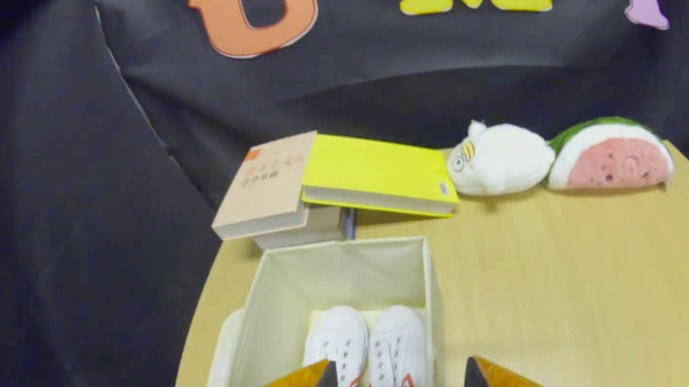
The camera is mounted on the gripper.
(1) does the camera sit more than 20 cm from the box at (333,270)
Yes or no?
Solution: yes
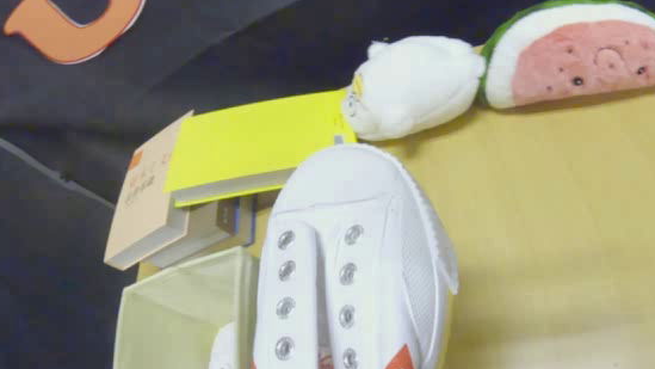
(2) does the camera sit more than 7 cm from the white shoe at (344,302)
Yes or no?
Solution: yes
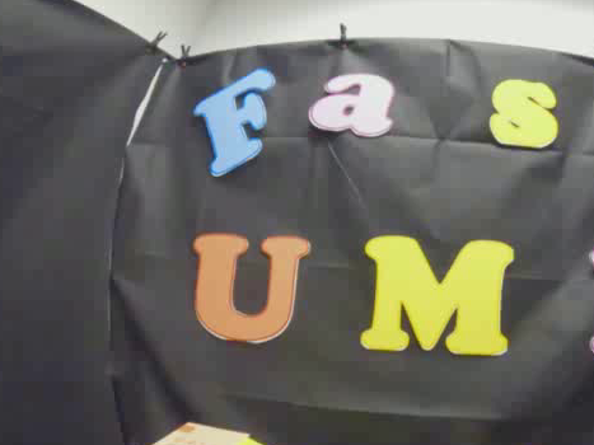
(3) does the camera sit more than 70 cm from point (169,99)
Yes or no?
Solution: yes
